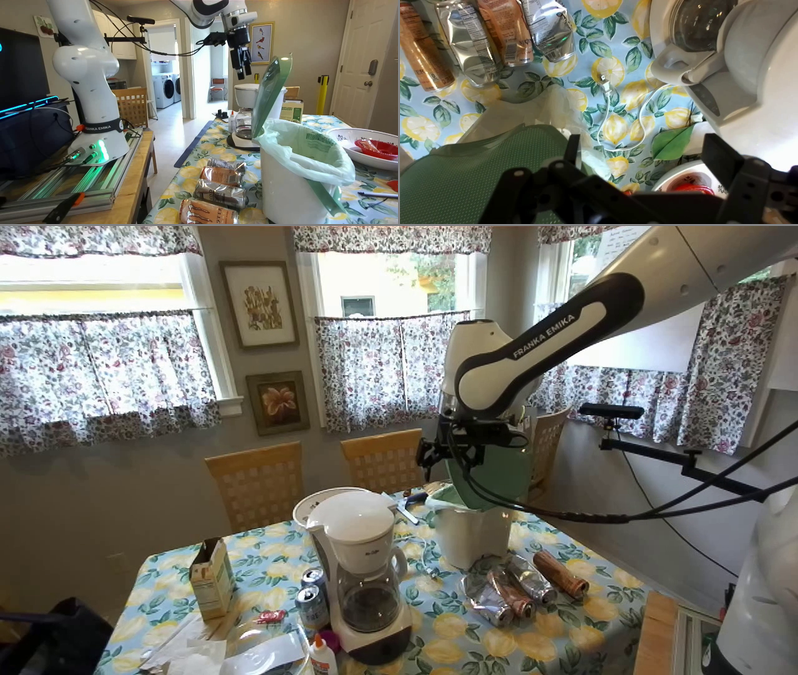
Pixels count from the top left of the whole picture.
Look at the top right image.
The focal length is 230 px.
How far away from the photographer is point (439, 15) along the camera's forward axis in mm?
383

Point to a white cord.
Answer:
(599, 129)

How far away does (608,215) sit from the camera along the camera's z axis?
0.254ft

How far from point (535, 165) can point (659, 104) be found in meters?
0.414

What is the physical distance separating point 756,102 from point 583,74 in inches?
14.00

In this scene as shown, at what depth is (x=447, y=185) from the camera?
0.788ft

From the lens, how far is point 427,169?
10.50 inches

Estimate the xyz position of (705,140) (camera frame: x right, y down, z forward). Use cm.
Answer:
(7.2, 1.8, 15.7)

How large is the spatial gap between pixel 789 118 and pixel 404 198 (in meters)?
0.411

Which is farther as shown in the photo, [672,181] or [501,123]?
[672,181]

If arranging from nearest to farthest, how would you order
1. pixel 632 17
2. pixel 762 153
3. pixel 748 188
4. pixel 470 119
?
pixel 748 188 → pixel 762 153 → pixel 632 17 → pixel 470 119

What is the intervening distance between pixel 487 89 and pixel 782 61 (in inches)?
20.33

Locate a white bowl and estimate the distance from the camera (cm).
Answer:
[670,178], 64.9 cm

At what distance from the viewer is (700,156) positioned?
68.4 cm

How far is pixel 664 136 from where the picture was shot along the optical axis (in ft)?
2.077

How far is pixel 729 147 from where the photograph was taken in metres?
0.132

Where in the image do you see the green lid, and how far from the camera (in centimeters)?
(493, 174), 23.8 centimeters

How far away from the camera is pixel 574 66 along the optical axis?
1.670 ft

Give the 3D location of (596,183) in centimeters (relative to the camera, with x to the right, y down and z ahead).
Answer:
(-0.2, 2.9, 9.3)

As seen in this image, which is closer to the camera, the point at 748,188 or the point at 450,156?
the point at 748,188
